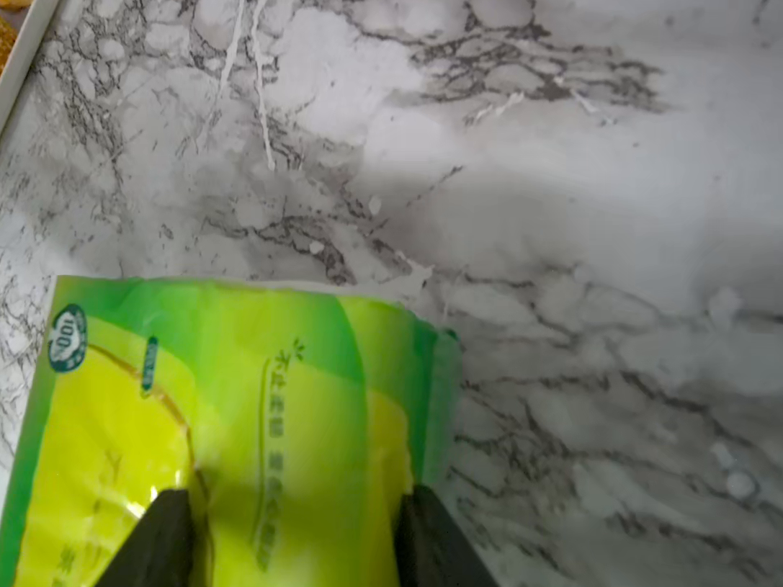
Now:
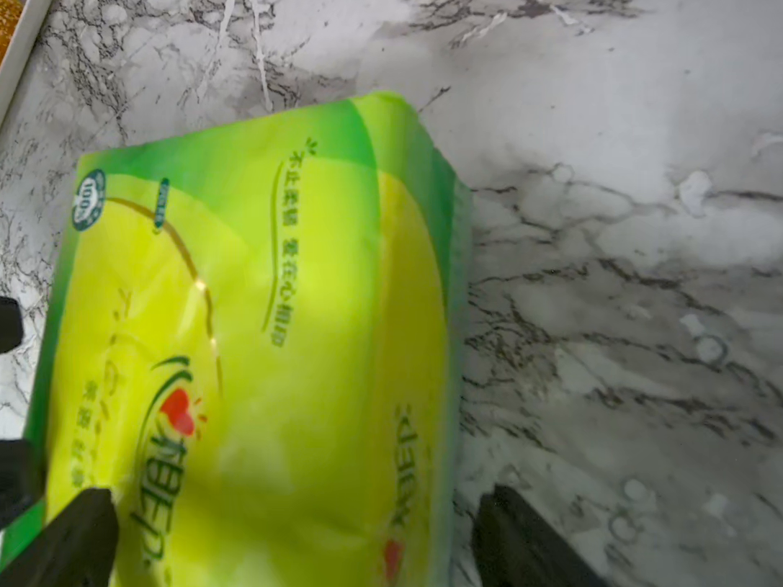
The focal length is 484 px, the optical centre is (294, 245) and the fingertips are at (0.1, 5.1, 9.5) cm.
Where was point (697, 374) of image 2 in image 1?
[727, 510]
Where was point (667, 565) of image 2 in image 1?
out of view
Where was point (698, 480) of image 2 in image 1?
out of view
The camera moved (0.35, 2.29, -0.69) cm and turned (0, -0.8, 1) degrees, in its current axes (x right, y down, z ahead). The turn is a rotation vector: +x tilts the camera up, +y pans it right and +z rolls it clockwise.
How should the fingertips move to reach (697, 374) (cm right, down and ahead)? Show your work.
In image 1: (727, 510)
Lens distortion: small
Corrected for the turn = (727, 510) rotated by (0, 0.8, -1) degrees = (744, 506)
Disparity in y = 506 - 374 = 132 px
Pixels from centre = 506 - 245 = 261 px
Depth = (focal length × move down - pixels from centre × move ahead) / disparity = (484 × 2.29 - 261 × (-0.69)) / 132 = (1108.36 - (-180.09)) / 132 = 1288.45 / 132 = 9.8 cm
Right of the camera ≈ 8.2 cm
Down from the camera ≈ 2.4 cm
Offset = (right, down, depth) - fingertips = (8.2, 2.4, 9.8) - (0.1, 5.1, 9.5) = (8.1, -2.7, 0.3) cm
Would closing now pinch that exact spot? no
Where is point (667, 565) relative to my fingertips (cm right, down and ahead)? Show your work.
In image 1: out of view, so can't triangulate
Depth by eye ≈ 10.1 cm
Right of the camera ≈ 7.8 cm
Down from the camera ≈ 6.2 cm
Offset = (right, down, depth) - fingertips = (7.8, 6.2, 10.1) - (0.1, 5.1, 9.5) = (7.7, 1.1, 0.6) cm
Would closing now pinch that exact spot? no
